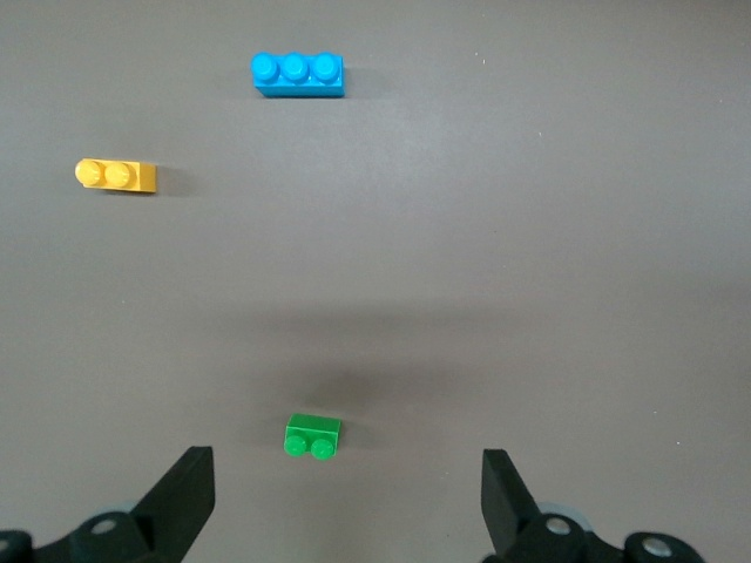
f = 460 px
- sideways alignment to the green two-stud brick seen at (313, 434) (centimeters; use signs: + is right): -6.7
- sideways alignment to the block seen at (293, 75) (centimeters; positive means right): -7.8
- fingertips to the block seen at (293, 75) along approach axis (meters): 0.324
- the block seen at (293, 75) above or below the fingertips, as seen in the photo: above
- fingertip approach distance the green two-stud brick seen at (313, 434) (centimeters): 36.1
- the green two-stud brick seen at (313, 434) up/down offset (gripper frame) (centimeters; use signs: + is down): 14.5
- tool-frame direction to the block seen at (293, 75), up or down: up
